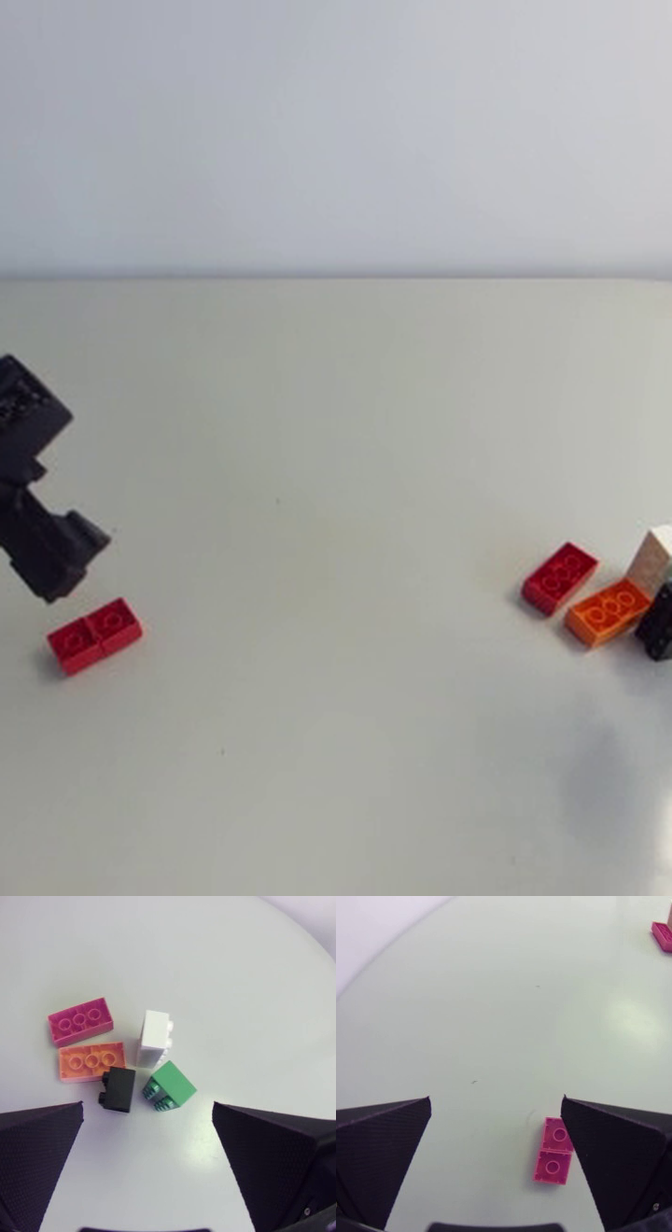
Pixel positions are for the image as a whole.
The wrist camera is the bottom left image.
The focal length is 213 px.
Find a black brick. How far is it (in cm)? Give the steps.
Location: (118, 1088)
Endpoints: (113, 1110), (120, 1068)
Size in the image = √((120 − 113)² + (1110 − 1068)²) = 43 px
Physical size ≈ 3.1 cm
Distance = focal length × physical size / size in the image = 213 × 3.1 / 43 = 15.4 cm
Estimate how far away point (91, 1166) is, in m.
0.181
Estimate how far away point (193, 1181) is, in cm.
18.7
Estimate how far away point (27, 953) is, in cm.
24.9
